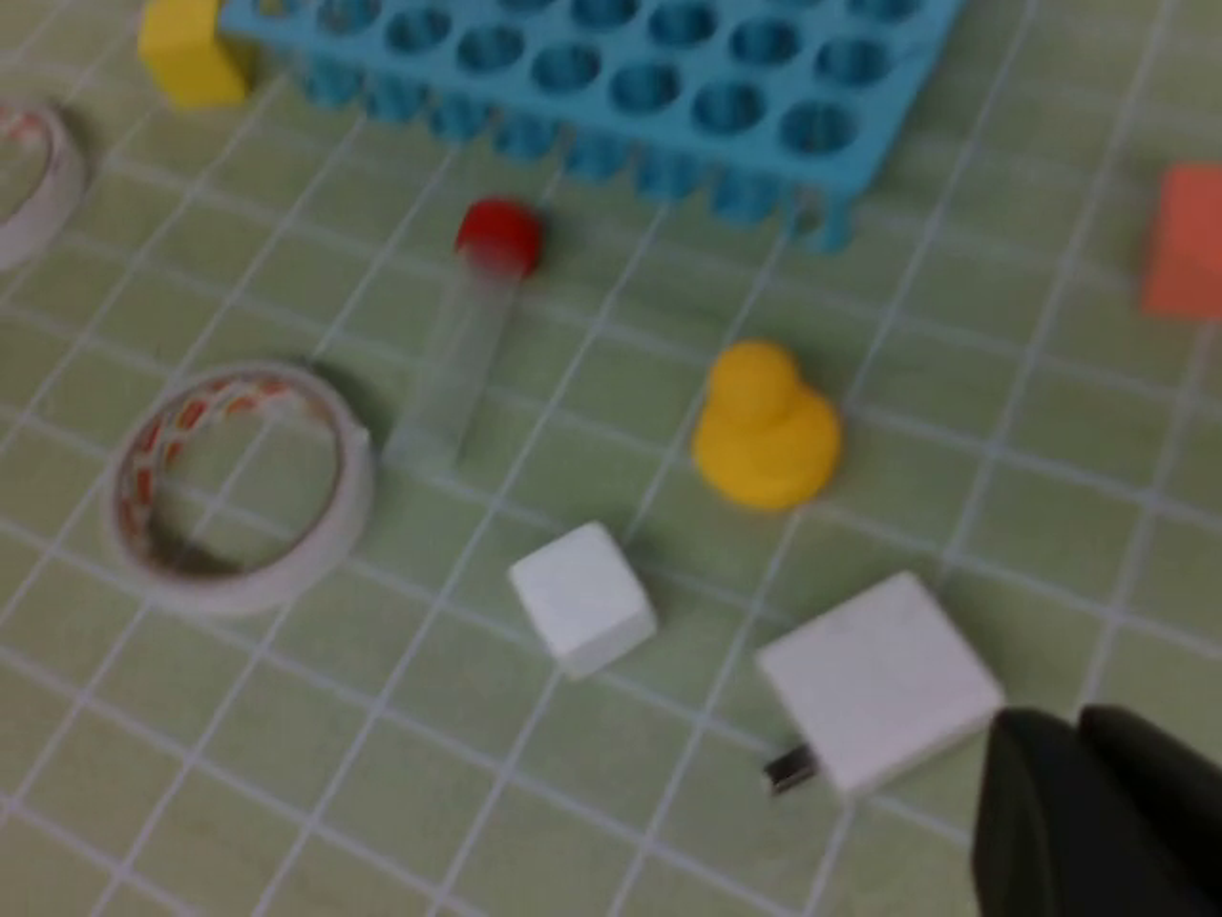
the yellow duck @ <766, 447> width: 4 centimeters
